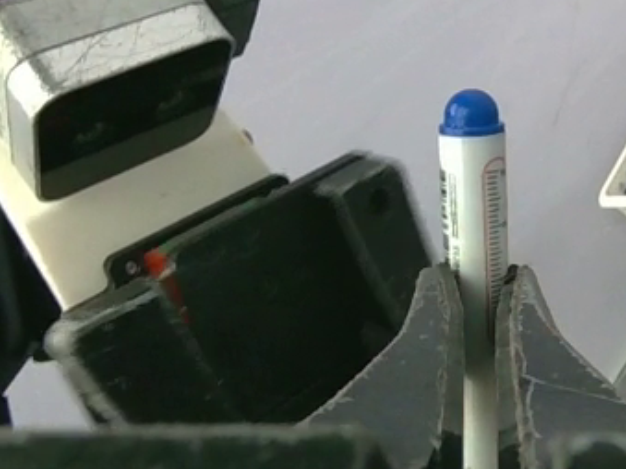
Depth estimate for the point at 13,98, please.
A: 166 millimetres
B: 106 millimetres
A
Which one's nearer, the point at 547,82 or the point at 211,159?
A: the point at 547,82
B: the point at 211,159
B
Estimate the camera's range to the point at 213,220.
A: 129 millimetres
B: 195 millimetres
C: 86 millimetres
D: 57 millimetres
B
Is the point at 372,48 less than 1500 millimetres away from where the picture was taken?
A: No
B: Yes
B
